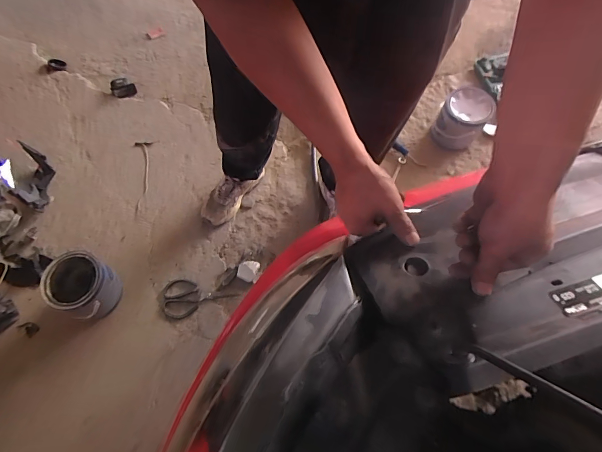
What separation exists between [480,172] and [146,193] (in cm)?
120.7

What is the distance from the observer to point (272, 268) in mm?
561

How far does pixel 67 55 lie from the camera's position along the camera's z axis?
4.669ft

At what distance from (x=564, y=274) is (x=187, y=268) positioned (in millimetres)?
938

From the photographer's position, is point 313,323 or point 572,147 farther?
point 313,323

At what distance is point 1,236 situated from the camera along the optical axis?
1.006m

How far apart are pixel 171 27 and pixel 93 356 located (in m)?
1.361

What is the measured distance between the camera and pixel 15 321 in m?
0.952

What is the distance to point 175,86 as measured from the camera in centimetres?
141.3

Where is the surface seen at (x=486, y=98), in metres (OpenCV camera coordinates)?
(0.629, -0.441, 1.284)

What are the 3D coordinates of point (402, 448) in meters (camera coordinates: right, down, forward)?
(0.082, 0.184, 0.303)

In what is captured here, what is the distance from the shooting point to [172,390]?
0.957 meters

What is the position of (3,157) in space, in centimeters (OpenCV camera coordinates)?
(-98.3, -22.6, 109.3)

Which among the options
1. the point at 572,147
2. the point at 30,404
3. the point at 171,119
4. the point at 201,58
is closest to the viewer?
the point at 572,147

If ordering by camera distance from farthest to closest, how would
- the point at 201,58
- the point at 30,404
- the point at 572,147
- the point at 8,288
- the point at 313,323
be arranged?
1. the point at 201,58
2. the point at 8,288
3. the point at 30,404
4. the point at 313,323
5. the point at 572,147

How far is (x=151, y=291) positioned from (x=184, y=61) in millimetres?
976

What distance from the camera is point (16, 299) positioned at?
0.962 meters

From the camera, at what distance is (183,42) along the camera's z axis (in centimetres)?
149.3

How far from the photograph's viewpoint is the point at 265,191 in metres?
1.255

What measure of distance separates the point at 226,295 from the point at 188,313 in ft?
0.408

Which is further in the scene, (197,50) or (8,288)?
(197,50)

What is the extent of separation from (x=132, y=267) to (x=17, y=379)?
0.402 m

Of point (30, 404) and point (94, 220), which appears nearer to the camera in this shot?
point (30, 404)
